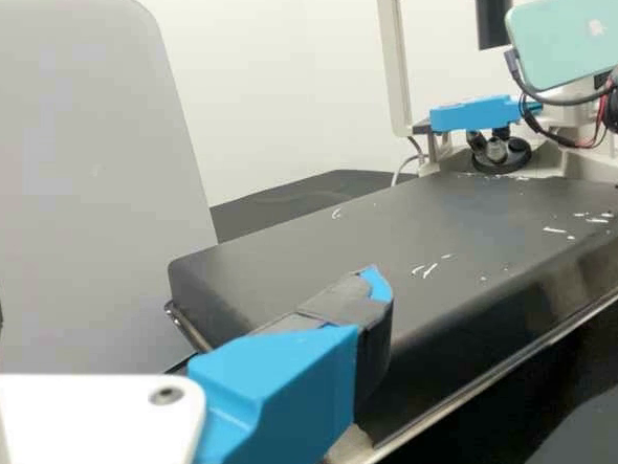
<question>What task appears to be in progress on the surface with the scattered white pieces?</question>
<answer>Possibly clearing away small white scraps</answer>
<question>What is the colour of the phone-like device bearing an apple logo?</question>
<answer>The device is a pale mint green.</answer>
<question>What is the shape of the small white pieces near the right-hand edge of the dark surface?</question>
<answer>Several of the pieces are thin, elongated slivers.</answer>
<question>Check which of the spot at (475, 249) and the surface at (48, 80) is farther from the camera.</question>
<answer>the surface at (48, 80)</answer>
<question>Tell me how far into the scene the surface at (148, 127) sits, measured from the camera. Report lengths in m.</question>
<answer>approximately 0.462 m</answer>
